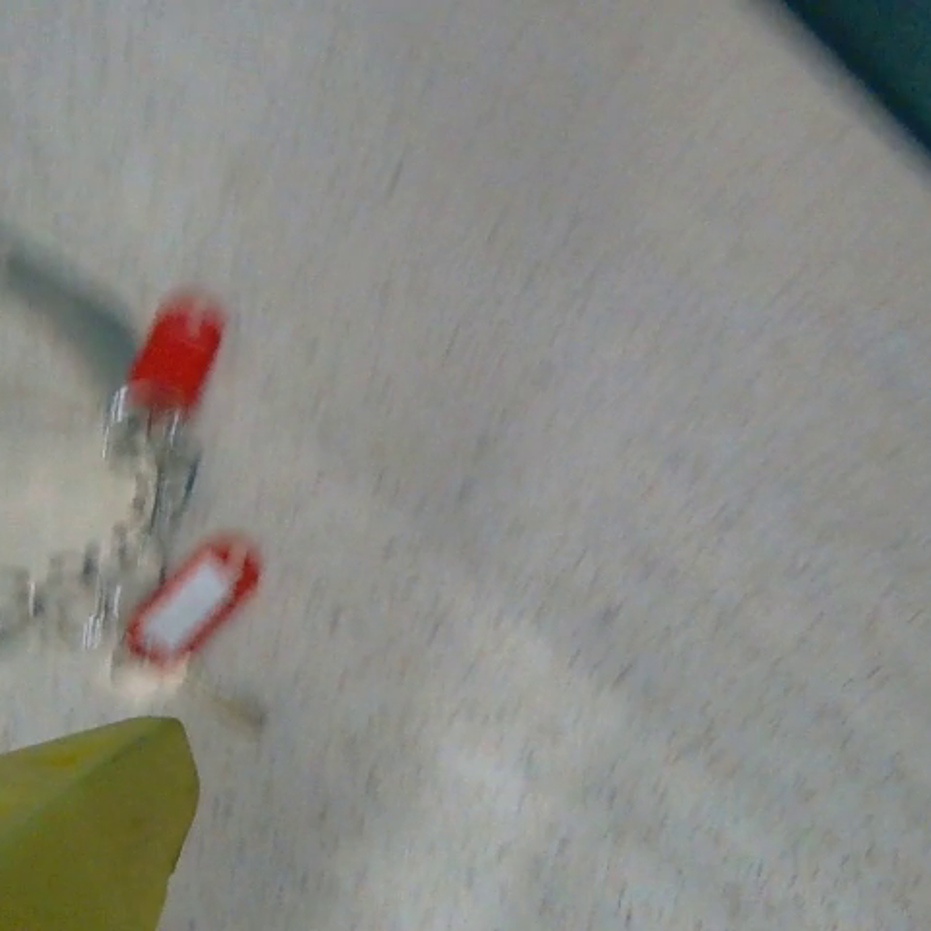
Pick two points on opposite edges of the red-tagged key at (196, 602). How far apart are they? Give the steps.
Actual size ≈ 2.3 cm
Edge pixels: (170, 576), (220, 625)
Size in the image = √((220 − 170)² + (625 − 576)²) = 70 px
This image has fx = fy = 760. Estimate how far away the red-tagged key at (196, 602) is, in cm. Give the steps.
Distance from the camera = focal length × actual size ÷ size in the image = 760 × 2.3 ÷ 70 = 25.0 cm
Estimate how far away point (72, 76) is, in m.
0.28
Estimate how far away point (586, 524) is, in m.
0.30
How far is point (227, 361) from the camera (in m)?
0.27
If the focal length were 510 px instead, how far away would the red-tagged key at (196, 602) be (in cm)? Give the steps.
Distance from the camera = focal length × actual size ÷ size in the image = 510 × 2.3 ÷ 70 = 16.8 cm
